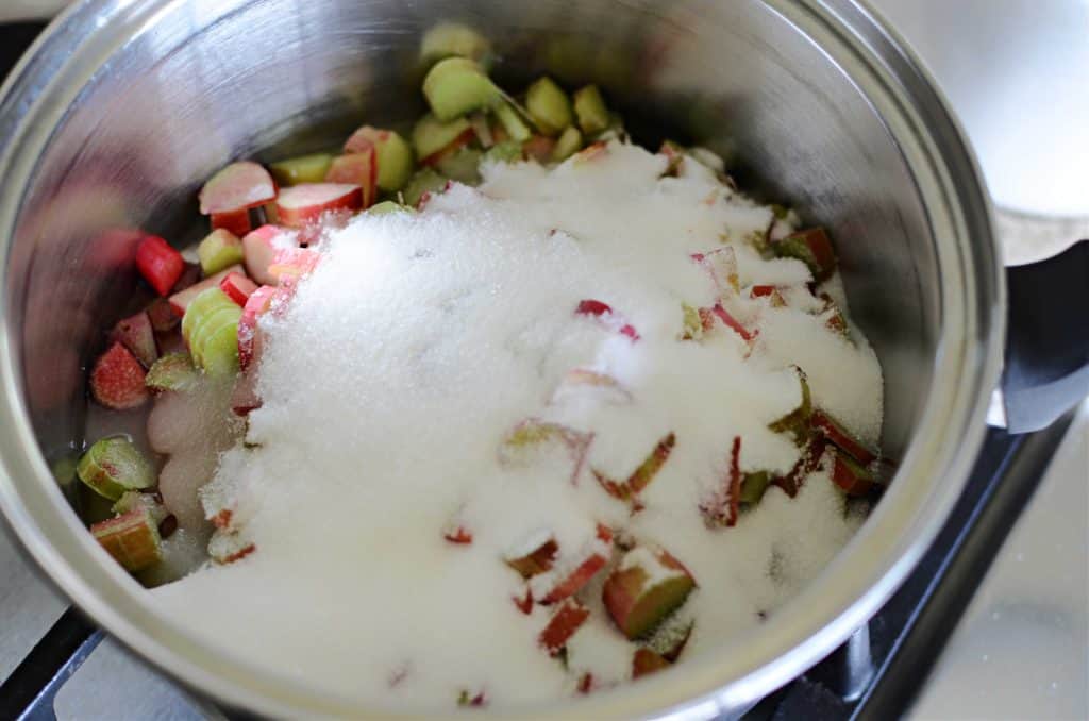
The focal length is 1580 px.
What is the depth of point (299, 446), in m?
0.404
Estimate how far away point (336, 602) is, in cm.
37.8
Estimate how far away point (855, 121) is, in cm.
42.5
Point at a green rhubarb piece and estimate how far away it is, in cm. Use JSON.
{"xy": [213, 331], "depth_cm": 43.0}
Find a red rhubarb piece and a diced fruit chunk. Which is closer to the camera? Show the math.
Red rhubarb piece: pixel (316, 201), depth ≈ 46.3 cm
Diced fruit chunk: pixel (646, 590), depth ≈ 37.4 cm
Comparison: 37.4 < 46.3
Answer: diced fruit chunk
